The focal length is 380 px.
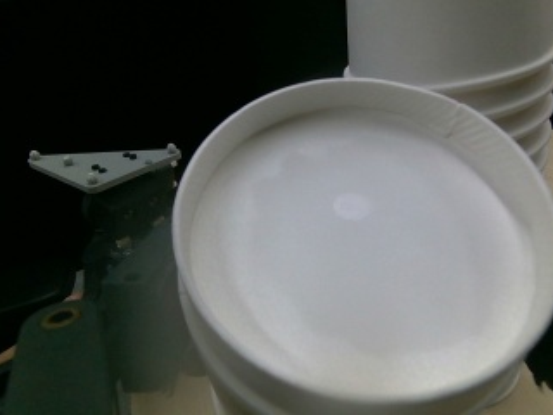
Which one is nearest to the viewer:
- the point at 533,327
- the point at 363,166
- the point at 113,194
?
the point at 533,327

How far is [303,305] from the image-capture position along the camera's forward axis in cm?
7.2

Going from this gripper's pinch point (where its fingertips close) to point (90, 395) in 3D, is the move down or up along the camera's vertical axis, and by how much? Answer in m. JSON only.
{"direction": "down", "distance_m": 0.019}

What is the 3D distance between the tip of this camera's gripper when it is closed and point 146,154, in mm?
178

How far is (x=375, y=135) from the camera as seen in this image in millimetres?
94

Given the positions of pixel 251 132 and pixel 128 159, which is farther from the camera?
pixel 128 159

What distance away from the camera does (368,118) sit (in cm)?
9.7

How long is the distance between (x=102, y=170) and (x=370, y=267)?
8.09 inches

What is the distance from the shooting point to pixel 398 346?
0.066 metres

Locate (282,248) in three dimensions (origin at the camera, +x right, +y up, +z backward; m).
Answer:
(0.001, -0.008, -0.079)

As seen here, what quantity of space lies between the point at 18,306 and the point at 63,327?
409 millimetres

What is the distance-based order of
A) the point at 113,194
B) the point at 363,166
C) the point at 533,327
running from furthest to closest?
the point at 113,194 → the point at 363,166 → the point at 533,327

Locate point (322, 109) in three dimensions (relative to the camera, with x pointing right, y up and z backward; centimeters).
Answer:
(1.2, 2.6, -9.8)

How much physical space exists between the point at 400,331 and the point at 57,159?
0.793ft

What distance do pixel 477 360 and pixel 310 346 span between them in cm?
2.9

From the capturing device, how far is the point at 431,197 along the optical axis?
3.32 inches

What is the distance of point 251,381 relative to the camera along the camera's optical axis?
6.1cm

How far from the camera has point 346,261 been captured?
76mm

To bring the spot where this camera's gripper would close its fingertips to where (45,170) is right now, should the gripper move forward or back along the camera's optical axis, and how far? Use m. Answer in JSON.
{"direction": "forward", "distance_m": 0.127}

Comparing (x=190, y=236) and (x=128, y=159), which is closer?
(x=190, y=236)

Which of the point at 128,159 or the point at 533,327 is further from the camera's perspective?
the point at 128,159

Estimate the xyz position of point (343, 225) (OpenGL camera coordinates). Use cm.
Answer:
(1.5, -0.4, -8.1)

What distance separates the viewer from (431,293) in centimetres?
7.2

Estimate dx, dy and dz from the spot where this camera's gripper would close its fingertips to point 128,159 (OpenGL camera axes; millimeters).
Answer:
(-112, 37, -136)

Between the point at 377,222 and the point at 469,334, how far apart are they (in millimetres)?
29

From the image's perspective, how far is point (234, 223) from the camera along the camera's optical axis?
0.266ft
